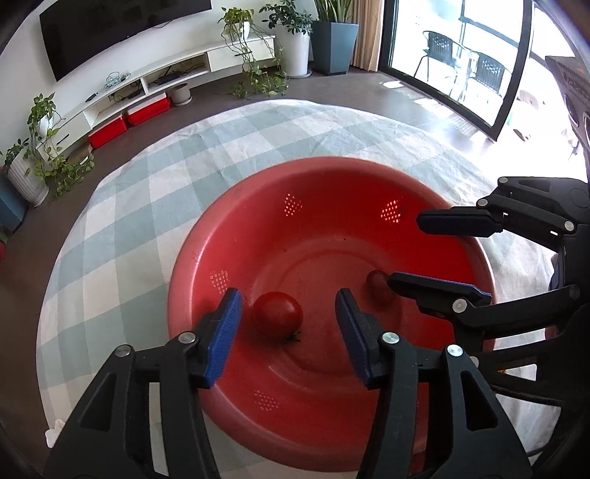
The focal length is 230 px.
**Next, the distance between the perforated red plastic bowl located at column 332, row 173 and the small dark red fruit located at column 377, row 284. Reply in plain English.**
My estimate is 0.09 meters.

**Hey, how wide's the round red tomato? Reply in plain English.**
0.03 meters or so.

